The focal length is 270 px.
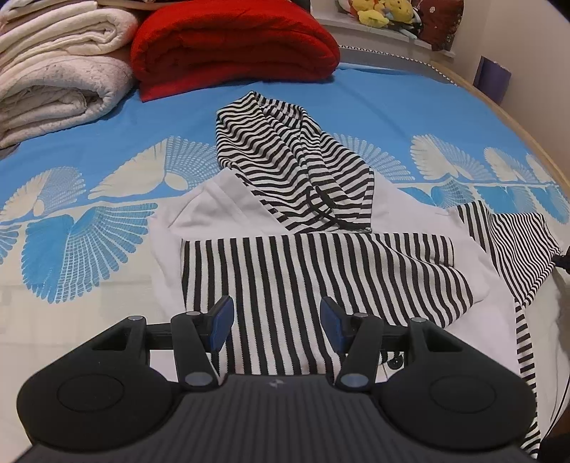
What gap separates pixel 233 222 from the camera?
0.348 meters

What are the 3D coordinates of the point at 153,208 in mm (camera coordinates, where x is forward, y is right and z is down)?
(363, -187, -45)

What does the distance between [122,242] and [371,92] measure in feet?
2.467

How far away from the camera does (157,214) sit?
1.167 ft

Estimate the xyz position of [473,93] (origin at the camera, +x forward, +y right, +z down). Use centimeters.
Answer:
(88.7, 94.2, -70.2)

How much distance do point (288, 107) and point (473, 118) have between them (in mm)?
743

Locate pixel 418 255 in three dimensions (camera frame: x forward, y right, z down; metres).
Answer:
(0.335, 0.193, 0.024)

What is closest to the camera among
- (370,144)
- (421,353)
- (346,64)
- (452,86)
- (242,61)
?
(421,353)

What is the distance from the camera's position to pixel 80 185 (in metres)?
0.385

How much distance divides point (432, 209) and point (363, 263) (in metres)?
0.184

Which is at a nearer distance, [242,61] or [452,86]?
[242,61]

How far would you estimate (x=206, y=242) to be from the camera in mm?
327

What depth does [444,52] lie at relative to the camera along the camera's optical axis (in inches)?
40.41

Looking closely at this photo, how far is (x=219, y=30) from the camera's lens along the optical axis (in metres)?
0.484

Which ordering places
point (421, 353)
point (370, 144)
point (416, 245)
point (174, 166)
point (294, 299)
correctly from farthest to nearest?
point (370, 144) > point (174, 166) > point (416, 245) > point (294, 299) > point (421, 353)

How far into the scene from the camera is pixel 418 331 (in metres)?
0.082

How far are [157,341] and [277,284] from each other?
221mm

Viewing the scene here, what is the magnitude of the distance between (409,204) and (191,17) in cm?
61.8

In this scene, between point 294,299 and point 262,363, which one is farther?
point 294,299

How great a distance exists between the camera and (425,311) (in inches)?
11.23

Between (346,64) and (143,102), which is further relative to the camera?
(346,64)

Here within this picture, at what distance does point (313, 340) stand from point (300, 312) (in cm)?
3.5

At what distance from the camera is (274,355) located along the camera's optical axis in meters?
0.253
